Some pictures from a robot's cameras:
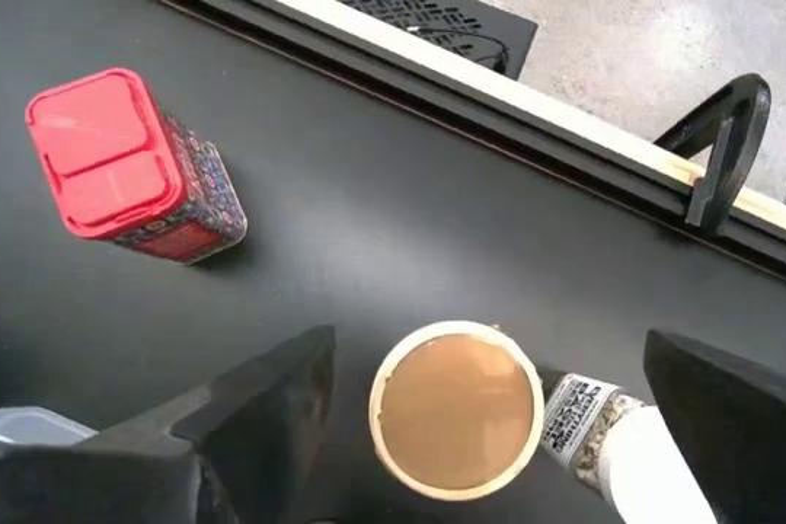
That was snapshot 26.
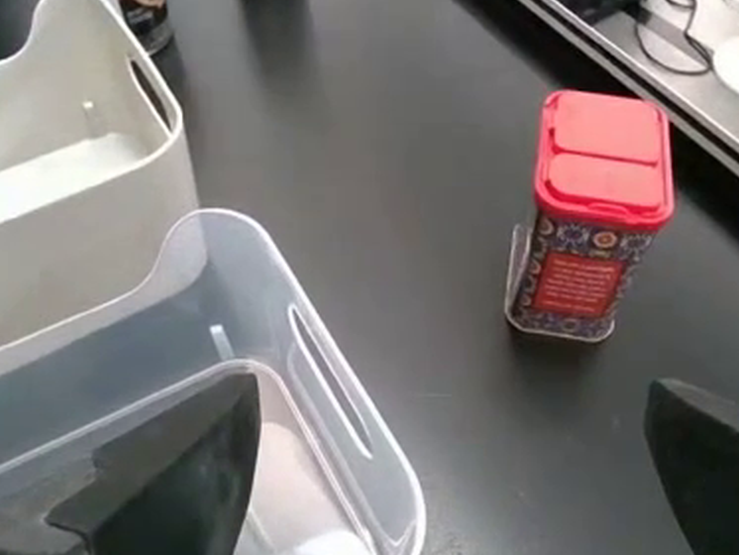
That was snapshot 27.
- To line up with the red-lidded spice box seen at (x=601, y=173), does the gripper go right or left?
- Right.
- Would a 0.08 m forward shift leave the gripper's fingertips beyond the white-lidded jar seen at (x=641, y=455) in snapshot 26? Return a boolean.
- True
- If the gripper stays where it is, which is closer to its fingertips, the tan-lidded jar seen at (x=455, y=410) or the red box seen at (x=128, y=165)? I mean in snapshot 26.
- The tan-lidded jar.
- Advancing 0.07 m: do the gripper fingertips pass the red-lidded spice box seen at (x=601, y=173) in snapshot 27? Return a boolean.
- False
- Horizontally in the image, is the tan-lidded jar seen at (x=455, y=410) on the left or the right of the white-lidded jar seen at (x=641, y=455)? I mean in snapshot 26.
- Left.
